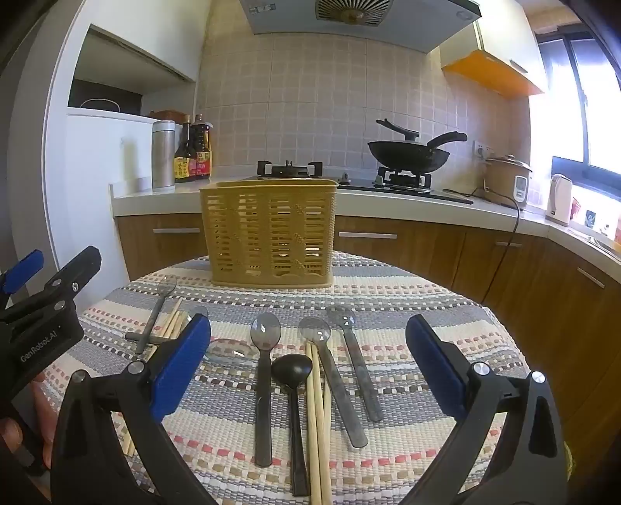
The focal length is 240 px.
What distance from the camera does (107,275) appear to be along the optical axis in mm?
486

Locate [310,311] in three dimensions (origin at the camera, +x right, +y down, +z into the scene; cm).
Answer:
(0.1, 7.3, 29.2)

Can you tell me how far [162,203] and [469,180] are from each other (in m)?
1.400

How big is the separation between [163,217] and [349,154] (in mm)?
838

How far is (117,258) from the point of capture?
1.745 feet

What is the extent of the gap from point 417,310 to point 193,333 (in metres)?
0.279

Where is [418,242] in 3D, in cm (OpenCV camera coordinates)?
(28.1, -2.5, 57.1)

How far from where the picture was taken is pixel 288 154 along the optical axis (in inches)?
40.39

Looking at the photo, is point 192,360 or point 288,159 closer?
point 192,360

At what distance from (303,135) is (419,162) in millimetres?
550

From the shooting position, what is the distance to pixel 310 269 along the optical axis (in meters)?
0.333

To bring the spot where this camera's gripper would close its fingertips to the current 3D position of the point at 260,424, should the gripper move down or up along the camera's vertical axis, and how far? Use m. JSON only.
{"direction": "down", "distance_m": 0.098}

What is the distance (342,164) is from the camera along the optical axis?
3.436 feet

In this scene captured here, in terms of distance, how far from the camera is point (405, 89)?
0.904m

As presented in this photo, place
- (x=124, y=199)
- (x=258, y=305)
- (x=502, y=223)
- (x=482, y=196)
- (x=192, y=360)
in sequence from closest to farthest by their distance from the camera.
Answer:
1. (x=192, y=360)
2. (x=258, y=305)
3. (x=124, y=199)
4. (x=502, y=223)
5. (x=482, y=196)

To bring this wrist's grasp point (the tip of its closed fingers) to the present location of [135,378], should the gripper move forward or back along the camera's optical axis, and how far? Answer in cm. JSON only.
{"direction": "back", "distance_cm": 7.3}

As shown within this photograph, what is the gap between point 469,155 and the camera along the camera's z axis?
101.5 cm

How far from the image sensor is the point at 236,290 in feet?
1.086

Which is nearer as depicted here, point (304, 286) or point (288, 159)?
point (304, 286)

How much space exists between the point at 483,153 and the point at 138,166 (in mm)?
1618

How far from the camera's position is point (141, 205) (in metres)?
0.500

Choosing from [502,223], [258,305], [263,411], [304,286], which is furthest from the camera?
[502,223]

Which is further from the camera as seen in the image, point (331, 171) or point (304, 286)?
point (331, 171)

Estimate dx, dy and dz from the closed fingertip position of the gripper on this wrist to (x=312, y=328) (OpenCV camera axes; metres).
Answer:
(0.002, 0.049, 0.134)

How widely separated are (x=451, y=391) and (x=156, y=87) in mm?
1380

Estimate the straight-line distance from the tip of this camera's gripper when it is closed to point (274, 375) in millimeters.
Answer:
105

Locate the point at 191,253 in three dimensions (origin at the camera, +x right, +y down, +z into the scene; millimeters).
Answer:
(-304, 1, 563)
